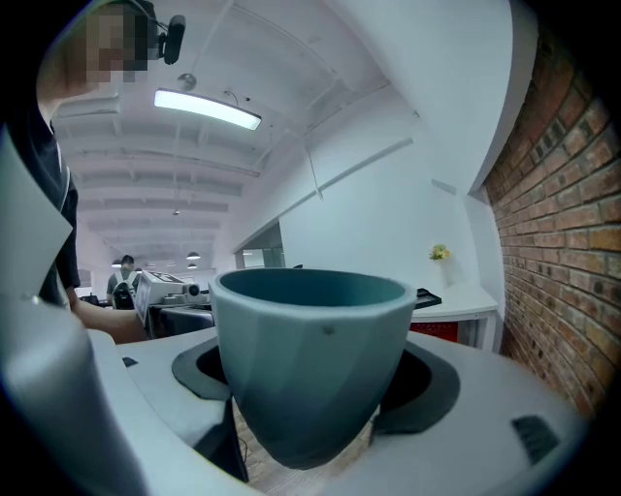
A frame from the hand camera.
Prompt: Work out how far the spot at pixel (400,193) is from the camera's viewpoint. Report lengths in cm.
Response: 119.4 cm.

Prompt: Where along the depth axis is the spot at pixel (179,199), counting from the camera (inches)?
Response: 128.7 in.

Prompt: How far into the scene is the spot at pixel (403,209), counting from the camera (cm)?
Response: 119.0 cm.

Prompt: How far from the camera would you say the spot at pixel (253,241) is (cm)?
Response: 419.6 cm.

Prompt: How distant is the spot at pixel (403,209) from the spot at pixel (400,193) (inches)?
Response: 6.3 in.

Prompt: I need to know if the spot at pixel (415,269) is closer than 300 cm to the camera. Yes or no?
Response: Yes.

